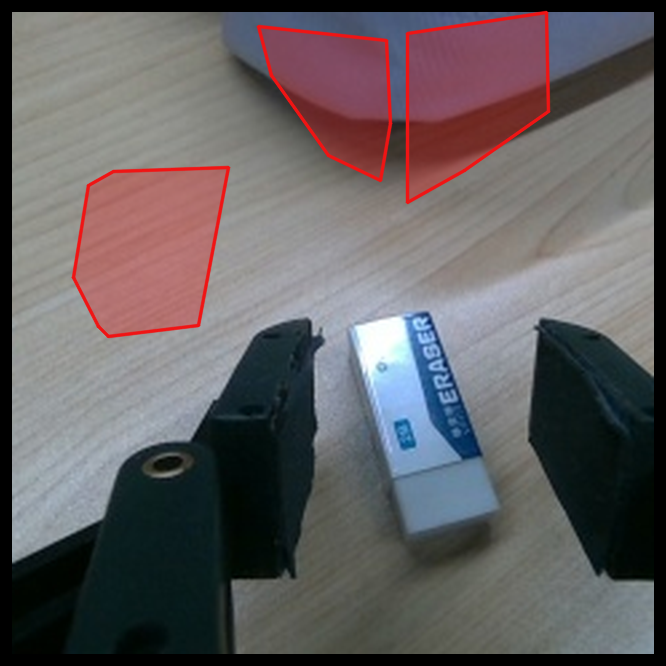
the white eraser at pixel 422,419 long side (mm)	44
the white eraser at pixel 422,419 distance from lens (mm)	109
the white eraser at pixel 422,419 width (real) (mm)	18
